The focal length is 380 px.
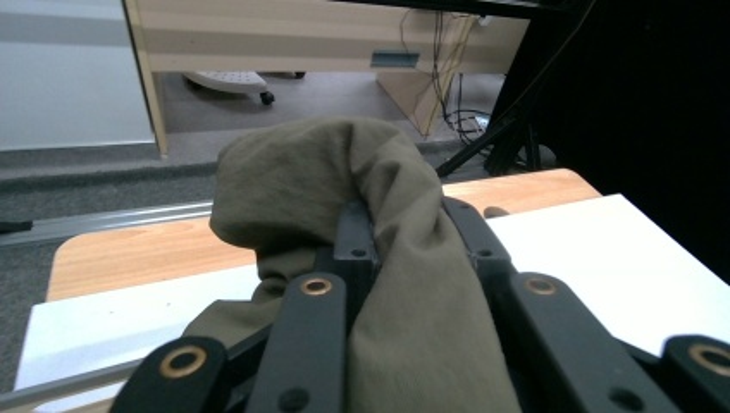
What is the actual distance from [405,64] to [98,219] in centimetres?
122.9

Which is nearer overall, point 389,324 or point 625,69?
point 389,324

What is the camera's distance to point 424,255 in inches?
2.96

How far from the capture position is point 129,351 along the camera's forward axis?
30.7cm

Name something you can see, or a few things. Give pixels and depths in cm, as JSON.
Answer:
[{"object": "olive cloth", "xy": [414, 245], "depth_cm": 7.8}]

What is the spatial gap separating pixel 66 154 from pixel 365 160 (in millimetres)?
1508

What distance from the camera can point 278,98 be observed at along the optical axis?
181.9cm

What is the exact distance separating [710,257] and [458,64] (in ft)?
3.646

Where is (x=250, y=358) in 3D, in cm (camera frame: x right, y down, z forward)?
(-2.1, 2.8, 6.9)

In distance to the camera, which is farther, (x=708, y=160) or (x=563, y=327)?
(x=708, y=160)

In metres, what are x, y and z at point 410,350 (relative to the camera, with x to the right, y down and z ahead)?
(0.008, 0.024, 0.062)

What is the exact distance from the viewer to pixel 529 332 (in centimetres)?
6.3

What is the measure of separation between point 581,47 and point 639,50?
0.652 feet

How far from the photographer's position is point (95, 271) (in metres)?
0.374

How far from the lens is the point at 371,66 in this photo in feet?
4.888

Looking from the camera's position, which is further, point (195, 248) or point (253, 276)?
point (195, 248)

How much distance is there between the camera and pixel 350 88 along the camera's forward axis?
203.7 cm

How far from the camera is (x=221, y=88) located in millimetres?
1667
